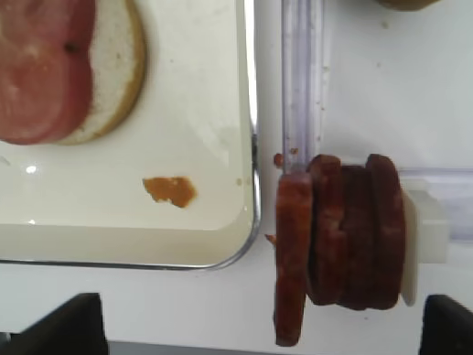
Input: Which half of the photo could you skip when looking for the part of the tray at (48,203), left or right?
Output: right
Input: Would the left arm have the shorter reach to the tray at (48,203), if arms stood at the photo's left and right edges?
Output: yes
